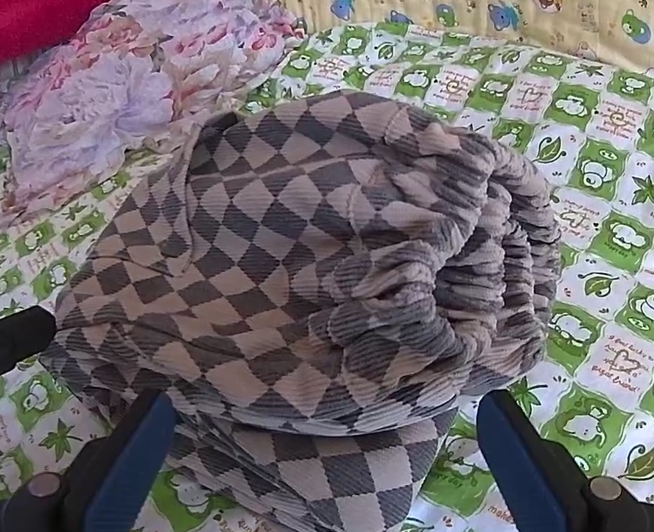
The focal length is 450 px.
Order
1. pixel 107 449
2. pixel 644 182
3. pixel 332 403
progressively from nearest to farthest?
pixel 107 449
pixel 332 403
pixel 644 182

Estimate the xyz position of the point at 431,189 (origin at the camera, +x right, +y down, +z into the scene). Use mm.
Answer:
(33, -24, 140)

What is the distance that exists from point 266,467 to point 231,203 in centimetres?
10.6

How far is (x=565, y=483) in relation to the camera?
0.069 meters

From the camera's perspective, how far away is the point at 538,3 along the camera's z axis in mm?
345

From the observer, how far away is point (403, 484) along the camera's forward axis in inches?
5.98

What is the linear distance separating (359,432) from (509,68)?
1.174 ft

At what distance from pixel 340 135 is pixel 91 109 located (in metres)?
0.416

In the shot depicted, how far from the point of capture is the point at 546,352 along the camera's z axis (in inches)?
8.63

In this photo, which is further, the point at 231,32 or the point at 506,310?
the point at 231,32

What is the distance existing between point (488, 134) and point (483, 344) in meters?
0.273

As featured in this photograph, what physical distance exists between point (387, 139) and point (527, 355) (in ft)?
0.296

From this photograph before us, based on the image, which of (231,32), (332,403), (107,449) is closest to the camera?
(107,449)

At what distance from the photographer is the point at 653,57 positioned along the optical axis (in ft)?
0.946

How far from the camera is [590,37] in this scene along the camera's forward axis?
1.072 feet

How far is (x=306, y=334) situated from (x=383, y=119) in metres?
0.082

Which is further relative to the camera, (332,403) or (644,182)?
(644,182)

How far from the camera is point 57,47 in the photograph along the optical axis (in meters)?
0.479

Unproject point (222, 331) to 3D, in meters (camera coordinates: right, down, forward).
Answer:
(-0.040, 0.025, 0.169)

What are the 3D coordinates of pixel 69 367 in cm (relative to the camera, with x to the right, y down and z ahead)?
(-11.7, 4.6, 18.0)

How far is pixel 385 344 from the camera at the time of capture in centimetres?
13.3

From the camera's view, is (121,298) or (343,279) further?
(121,298)

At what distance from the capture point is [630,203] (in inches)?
10.63
